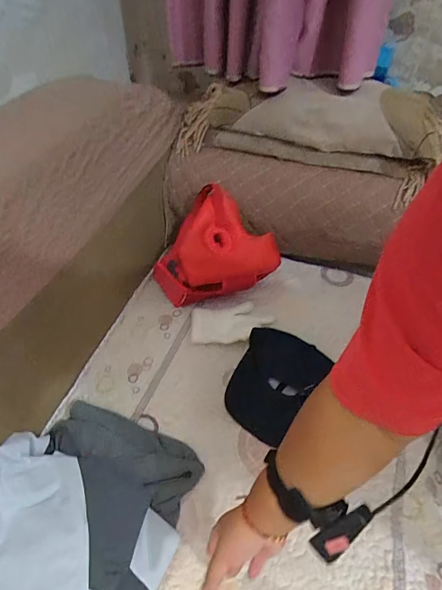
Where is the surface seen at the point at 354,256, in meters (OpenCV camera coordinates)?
(0.349, -0.100, 0.959)

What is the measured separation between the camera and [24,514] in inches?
21.91

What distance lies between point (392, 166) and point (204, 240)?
501 mm

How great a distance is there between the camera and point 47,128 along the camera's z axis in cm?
90.5

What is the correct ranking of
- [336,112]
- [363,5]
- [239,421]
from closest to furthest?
1. [239,421]
2. [363,5]
3. [336,112]

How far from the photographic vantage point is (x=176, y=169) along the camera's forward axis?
3.474 feet

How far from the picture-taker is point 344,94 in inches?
39.58

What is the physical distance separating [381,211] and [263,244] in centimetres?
29.7

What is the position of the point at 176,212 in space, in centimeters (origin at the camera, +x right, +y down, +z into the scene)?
(-12.9, -23.9, 106.3)

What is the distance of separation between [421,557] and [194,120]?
1093mm

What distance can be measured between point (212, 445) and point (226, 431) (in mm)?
37

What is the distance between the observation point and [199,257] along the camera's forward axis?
88.9 centimetres

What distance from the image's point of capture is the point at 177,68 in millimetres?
1195

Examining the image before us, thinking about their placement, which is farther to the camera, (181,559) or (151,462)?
(151,462)

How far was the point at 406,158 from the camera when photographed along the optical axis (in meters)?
0.904

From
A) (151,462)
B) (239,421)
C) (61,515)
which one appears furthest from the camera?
(239,421)

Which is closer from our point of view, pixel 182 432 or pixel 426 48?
pixel 182 432

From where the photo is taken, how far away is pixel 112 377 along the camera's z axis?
2.573ft

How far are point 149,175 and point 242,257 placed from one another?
1.166ft

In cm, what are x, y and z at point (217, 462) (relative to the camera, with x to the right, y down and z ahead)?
(-0.6, 29.6, 65.1)

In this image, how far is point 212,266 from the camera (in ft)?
2.916

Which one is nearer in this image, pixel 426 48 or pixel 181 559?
pixel 181 559

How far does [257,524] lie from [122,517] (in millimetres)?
247
